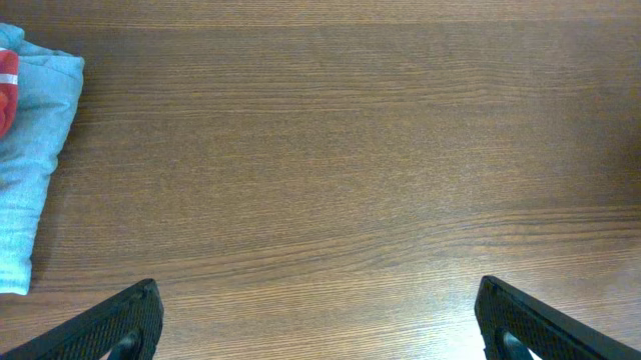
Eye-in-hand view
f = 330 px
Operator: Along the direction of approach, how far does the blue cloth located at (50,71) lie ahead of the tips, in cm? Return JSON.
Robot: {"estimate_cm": 22.0}
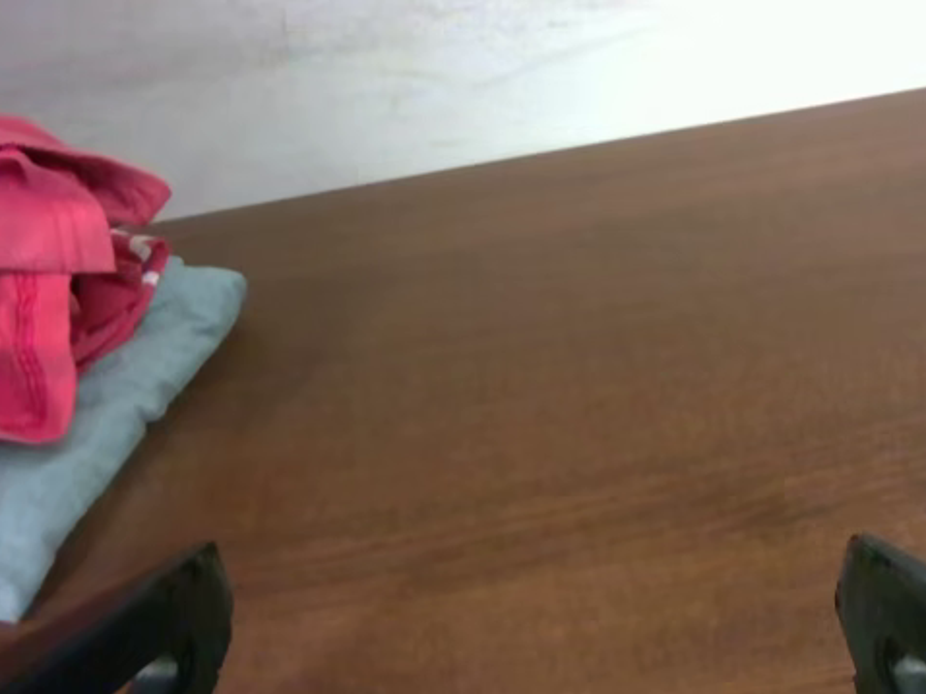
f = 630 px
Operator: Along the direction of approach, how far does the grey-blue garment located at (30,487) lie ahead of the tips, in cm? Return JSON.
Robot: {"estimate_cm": 15.0}
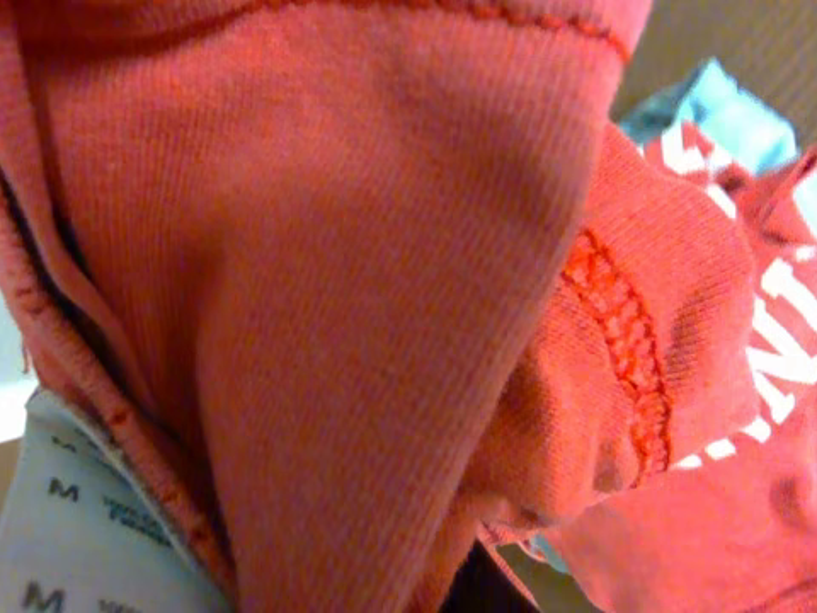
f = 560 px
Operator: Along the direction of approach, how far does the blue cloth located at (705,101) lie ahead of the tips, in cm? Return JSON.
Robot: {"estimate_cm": 19.7}
